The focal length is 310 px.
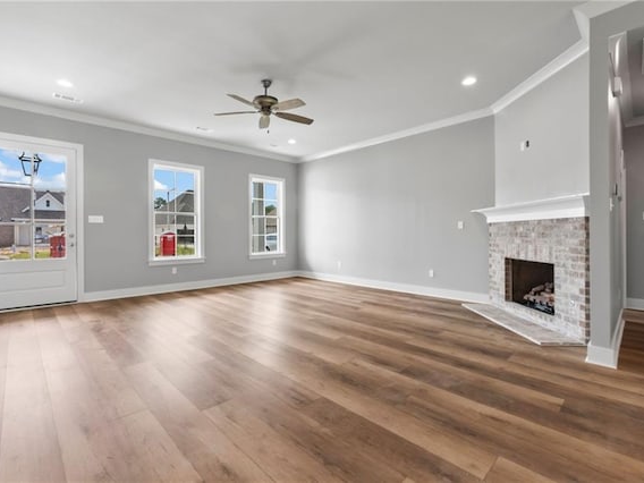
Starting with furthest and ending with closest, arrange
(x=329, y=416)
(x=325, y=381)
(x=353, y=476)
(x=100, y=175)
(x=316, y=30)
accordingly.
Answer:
(x=100, y=175)
(x=316, y=30)
(x=325, y=381)
(x=329, y=416)
(x=353, y=476)

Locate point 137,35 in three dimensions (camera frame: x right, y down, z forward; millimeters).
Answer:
(-1764, -1965, 2863)

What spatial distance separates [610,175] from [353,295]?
3.70 metres

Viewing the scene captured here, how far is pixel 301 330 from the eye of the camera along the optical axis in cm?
351

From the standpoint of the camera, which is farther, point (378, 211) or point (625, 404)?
point (378, 211)

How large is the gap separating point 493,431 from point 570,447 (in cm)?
34

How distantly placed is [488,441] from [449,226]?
4.06 m

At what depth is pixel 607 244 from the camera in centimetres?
263

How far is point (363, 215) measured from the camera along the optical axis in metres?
6.58

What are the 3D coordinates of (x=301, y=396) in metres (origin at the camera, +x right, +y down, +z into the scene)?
(-0.15, 1.04, 2.08)

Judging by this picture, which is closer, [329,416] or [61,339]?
[329,416]

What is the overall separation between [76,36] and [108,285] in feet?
12.2

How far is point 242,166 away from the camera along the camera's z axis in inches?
270

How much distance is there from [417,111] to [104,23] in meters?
4.11

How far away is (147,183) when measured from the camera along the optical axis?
5.47 m

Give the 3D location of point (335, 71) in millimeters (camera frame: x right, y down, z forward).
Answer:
(144, -1992, 3648)

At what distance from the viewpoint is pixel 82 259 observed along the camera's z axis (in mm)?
4761

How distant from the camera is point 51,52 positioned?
121 inches

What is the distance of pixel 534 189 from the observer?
4.03 metres

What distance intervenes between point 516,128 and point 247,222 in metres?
5.20

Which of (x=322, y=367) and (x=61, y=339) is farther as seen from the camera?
(x=61, y=339)

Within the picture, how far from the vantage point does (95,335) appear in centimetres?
325

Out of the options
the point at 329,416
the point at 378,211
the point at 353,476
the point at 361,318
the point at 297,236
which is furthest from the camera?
the point at 297,236
